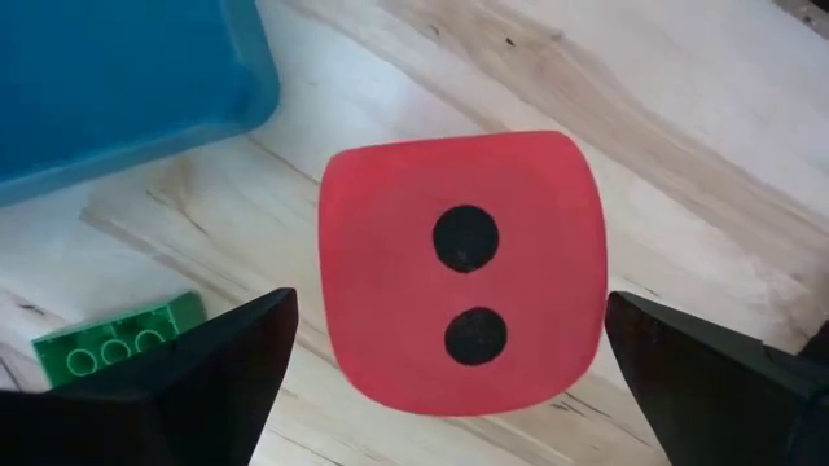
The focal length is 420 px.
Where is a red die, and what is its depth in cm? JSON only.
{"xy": [470, 215], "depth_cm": 11.2}
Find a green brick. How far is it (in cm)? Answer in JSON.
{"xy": [84, 347], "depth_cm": 18.5}
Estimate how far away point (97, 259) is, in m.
0.20
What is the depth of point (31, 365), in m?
0.21
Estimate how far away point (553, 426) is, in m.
0.21
